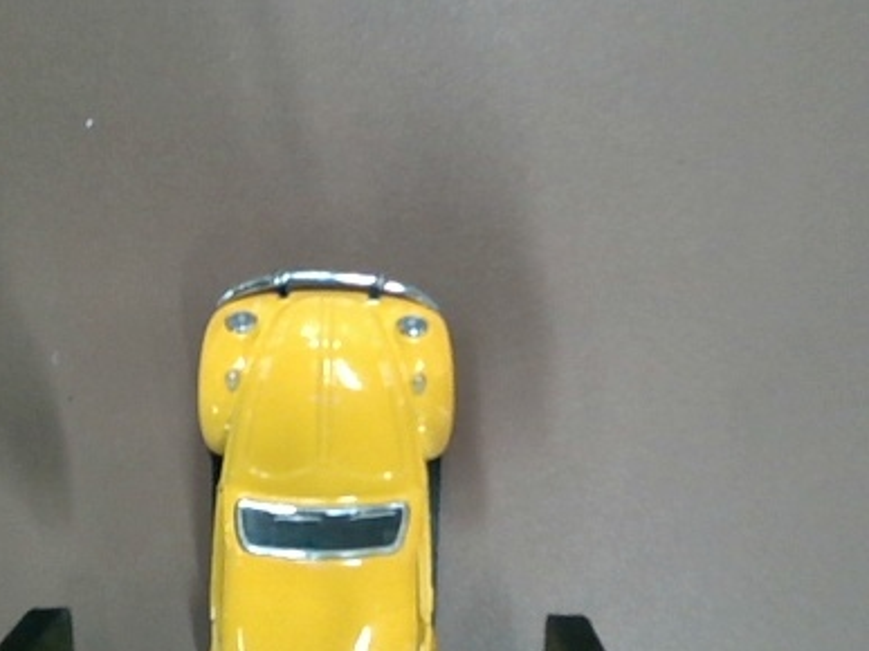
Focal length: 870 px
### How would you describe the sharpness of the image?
Slightly soft and a bit grainy

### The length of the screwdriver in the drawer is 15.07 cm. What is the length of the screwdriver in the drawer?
The screwdriver in the drawer is 15.07 cm long.

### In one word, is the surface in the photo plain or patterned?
Plain

### Give me the fingertip distance to the small glossy yellow beetle car near (322, 555).
~2.7 cm

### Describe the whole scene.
A glossy yellow toy car with a silver bumper and a dark, silver-framed window sits on a plain grayish-brown surface, seen from above. Part of the car is cut off by the bottom edge of the photo. Two dark gripper tips show at the bottom, one on each side of the car.

